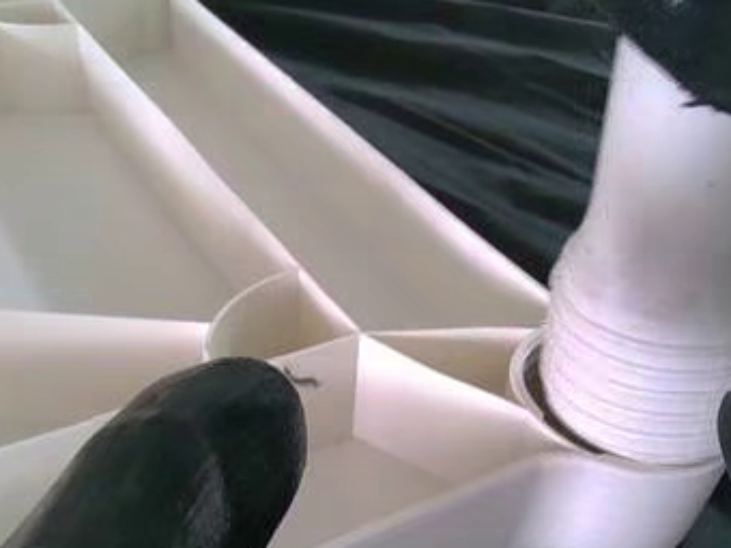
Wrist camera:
Operator: So how far away from us is point (693, 402) in this picture?
(A) 82 millimetres
(B) 37 millimetres
(C) 179 millimetres
Robot: (C)
Operator: How far into the scene is point (181, 544), counting from the camera?
(A) 69 millimetres
(B) 41 millimetres
(C) 115 millimetres
(D) 25 millimetres
Robot: (A)
Operator: Distance of point (295, 205) from camera < 500 millimetres?
(A) Yes
(B) No
Robot: (A)
Operator: Distance from camera: which is greater, point (117, 134) or point (385, 89)?
(A) point (117, 134)
(B) point (385, 89)
Robot: (B)
Operator: distance camera point (534, 196)
(A) 342 millimetres
(B) 548 millimetres
(C) 213 millimetres
(D) 879 millimetres
Robot: (A)
Operator: How far is point (78, 175) from where the picture was taken?
(A) 1790 millimetres
(B) 998 millimetres
(C) 310 millimetres
(D) 556 millimetres
Robot: (C)
